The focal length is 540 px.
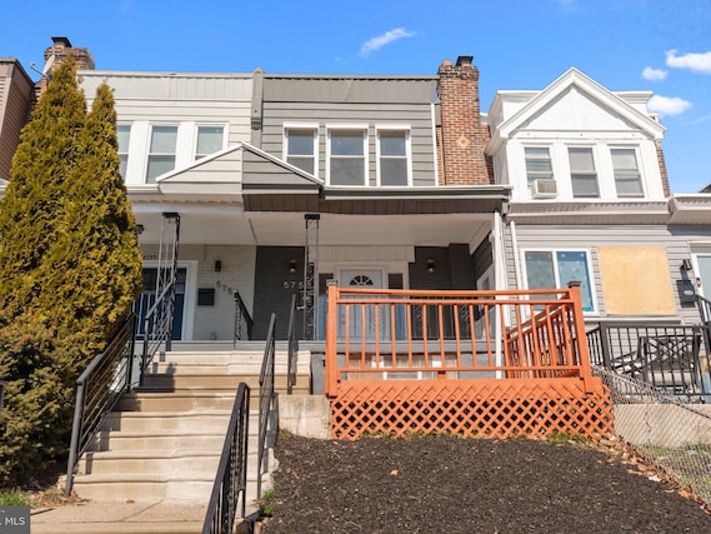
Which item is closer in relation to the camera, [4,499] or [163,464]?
[4,499]

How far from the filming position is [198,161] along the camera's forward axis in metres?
9.55

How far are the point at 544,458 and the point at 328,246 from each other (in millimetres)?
7381

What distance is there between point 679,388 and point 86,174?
8459mm

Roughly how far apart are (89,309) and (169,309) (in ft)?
11.1

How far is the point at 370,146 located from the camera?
12.2 m

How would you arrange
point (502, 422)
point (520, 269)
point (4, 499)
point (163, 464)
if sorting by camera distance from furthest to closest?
point (520, 269) > point (502, 422) > point (163, 464) > point (4, 499)

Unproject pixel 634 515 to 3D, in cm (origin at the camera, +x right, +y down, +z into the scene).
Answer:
(210, 187, 412)

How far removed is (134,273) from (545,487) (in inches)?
188

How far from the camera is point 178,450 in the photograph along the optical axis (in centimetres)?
506

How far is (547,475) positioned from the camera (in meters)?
4.77

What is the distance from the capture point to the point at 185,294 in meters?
11.5

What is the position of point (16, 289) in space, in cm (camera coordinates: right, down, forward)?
(-343, 23, 541)

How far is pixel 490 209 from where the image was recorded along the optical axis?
9.99 m

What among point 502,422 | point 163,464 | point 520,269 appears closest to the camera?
point 163,464

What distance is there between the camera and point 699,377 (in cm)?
756

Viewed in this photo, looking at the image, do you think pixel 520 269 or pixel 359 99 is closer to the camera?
pixel 520 269

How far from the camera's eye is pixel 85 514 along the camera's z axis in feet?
12.9

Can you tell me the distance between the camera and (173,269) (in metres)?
9.19

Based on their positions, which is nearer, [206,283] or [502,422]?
[502,422]

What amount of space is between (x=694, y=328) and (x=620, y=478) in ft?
11.4

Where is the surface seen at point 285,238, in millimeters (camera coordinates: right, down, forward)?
(-1485, -610, 11446)

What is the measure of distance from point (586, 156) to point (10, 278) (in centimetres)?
1090
